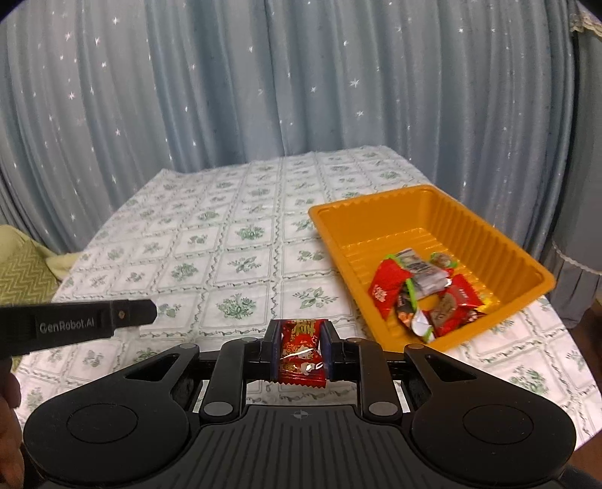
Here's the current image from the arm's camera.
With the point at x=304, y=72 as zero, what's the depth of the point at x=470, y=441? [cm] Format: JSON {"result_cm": -71}
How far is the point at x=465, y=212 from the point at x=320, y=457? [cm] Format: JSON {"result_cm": 39}
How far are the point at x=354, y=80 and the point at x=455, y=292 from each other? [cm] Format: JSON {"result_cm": 76}
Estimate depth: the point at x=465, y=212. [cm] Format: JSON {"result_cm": 34}
